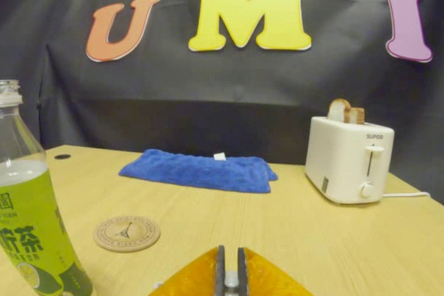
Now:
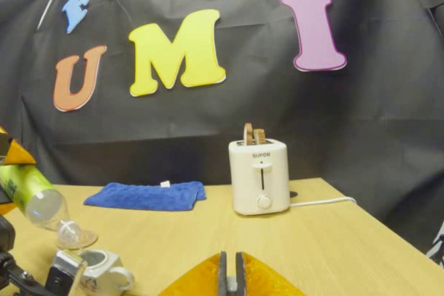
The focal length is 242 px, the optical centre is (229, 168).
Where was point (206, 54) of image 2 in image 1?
[290, 17]
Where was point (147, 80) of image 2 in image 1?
[213, 35]
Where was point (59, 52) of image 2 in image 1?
[99, 1]
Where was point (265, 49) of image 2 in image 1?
[355, 26]
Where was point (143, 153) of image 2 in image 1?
[196, 118]
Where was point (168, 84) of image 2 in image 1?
[239, 42]
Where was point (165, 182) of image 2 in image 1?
[219, 154]
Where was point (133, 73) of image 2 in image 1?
[196, 25]
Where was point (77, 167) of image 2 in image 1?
[104, 127]
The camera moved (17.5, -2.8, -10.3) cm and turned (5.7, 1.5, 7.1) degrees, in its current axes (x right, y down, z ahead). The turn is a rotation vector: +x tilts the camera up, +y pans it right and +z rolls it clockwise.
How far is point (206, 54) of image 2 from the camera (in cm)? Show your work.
In image 1: (290, 17)
Lens distortion: too large to triangulate
Estimated depth ≈ 71.2 cm
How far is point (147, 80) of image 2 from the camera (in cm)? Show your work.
In image 1: (213, 35)
Lens distortion: too large to triangulate
Estimated depth ≈ 78.8 cm
